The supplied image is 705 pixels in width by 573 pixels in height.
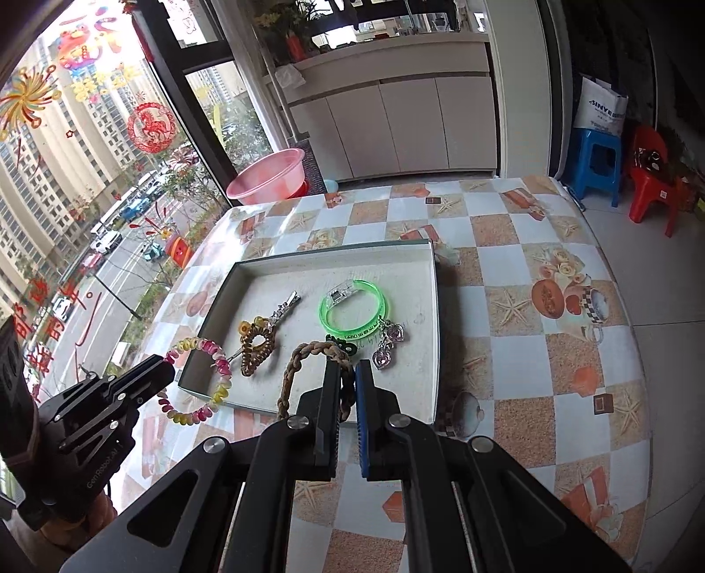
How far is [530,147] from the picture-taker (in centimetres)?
95.2

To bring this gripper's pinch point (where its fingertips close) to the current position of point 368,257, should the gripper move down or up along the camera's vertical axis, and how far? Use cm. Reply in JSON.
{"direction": "up", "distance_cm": 9.2}

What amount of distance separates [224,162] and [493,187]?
1.193 m

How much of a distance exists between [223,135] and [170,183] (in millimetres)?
404

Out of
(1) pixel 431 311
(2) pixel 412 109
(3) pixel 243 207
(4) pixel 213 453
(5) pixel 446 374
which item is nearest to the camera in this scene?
(4) pixel 213 453

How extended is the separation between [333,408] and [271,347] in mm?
233

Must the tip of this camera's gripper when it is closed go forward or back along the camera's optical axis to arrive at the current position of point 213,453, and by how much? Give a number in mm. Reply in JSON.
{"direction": "back", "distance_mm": 70}

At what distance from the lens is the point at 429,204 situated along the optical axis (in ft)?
1.310

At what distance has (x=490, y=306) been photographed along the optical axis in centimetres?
26.4

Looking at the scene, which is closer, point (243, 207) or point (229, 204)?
point (243, 207)

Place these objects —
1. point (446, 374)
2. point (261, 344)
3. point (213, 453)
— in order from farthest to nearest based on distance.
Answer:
point (261, 344), point (446, 374), point (213, 453)

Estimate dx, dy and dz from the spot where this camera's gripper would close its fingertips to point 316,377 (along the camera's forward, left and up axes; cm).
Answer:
(14.3, 3.1, -4.3)

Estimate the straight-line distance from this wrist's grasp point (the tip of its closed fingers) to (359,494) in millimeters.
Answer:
144

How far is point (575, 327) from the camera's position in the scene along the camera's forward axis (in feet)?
0.682

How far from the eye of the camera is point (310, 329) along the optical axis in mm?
311

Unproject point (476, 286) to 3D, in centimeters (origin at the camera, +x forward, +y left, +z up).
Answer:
(28.4, -14.9, 1.6)

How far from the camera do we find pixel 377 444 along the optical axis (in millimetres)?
72

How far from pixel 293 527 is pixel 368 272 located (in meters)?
0.303

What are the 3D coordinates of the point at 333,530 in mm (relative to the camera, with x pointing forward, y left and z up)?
(173, 10, -199)

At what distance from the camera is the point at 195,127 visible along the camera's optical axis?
90.1cm

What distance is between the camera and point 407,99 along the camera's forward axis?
1060mm

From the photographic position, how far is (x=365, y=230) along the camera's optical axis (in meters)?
0.402

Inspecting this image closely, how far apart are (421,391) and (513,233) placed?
247mm

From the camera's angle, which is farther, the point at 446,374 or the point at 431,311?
the point at 431,311

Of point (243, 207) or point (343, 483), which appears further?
point (243, 207)

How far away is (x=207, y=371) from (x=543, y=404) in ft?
1.263

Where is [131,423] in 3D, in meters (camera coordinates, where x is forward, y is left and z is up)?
(0.117, 0.134, -0.077)
